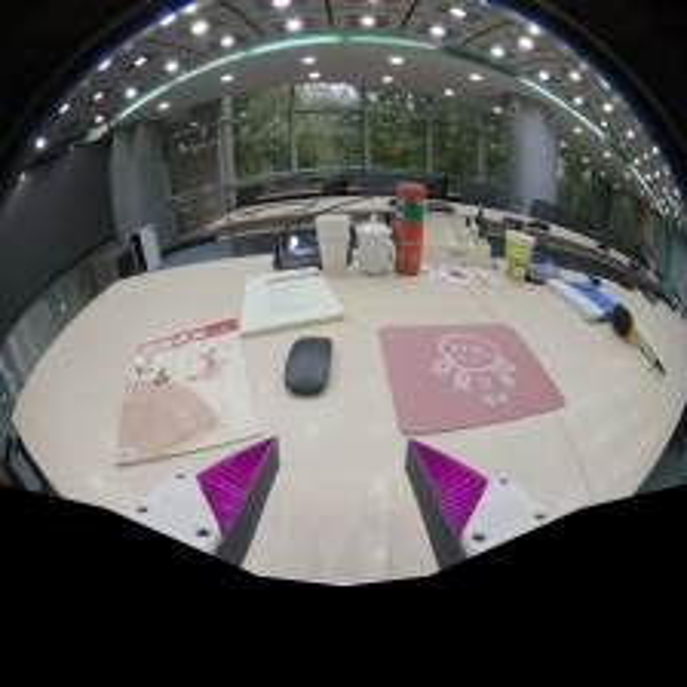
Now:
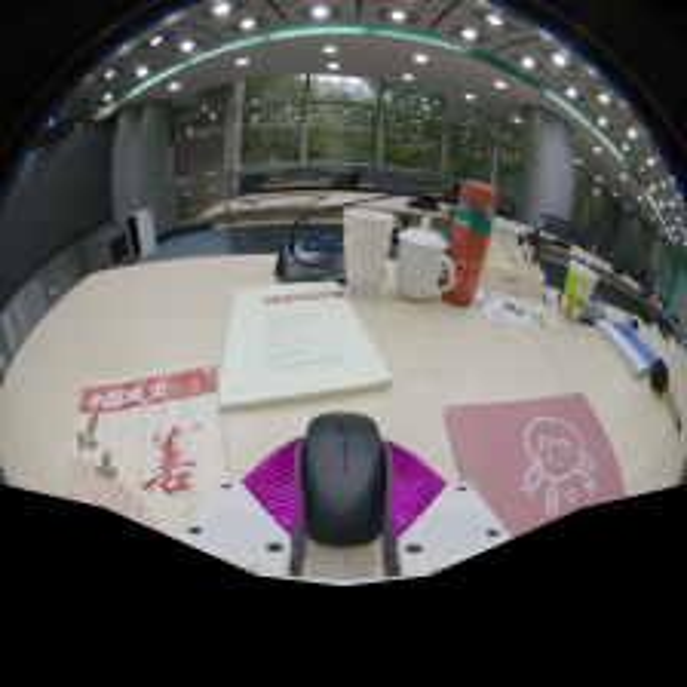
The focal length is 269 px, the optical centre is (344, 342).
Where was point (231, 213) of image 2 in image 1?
[233, 224]
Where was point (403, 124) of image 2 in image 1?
[390, 124]
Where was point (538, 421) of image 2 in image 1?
[453, 336]
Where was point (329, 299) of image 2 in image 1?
[310, 277]
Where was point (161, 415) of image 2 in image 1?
[202, 345]
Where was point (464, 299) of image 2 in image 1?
[410, 269]
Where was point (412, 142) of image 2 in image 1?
[401, 141]
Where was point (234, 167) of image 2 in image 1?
[229, 180]
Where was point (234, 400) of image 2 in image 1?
[249, 330]
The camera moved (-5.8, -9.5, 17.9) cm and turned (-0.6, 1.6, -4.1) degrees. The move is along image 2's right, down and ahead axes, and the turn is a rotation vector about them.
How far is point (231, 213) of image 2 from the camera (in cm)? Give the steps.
In image 1: (233, 224)
Lens distortion: too large to triangulate
Depth by eye ≈ 141.3 cm
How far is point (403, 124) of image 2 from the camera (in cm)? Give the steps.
In image 1: (390, 124)
Lens distortion: too large to triangulate
Depth by eye ≈ 366.4 cm
